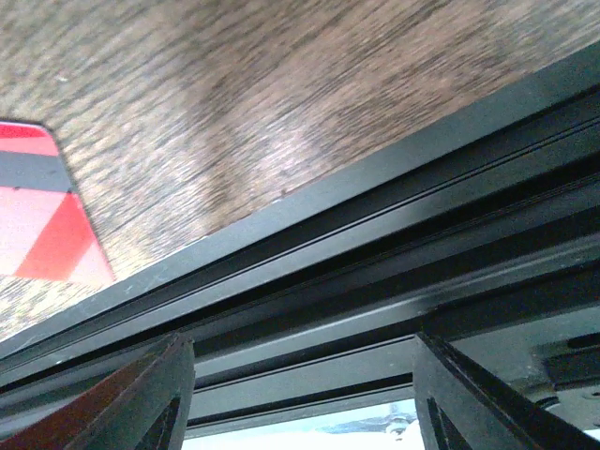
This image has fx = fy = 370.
Looking down the gripper's axis, how far ahead of the tips is the red credit card at (49, 243)?
Answer:
About 1.9 cm.
need the TCP aimed at the red credit card at (49, 243), camera frame up or down?
Answer:
Up.
I need to center on the red credit card at (49, 243). Shift left or right?
Answer:
Left.
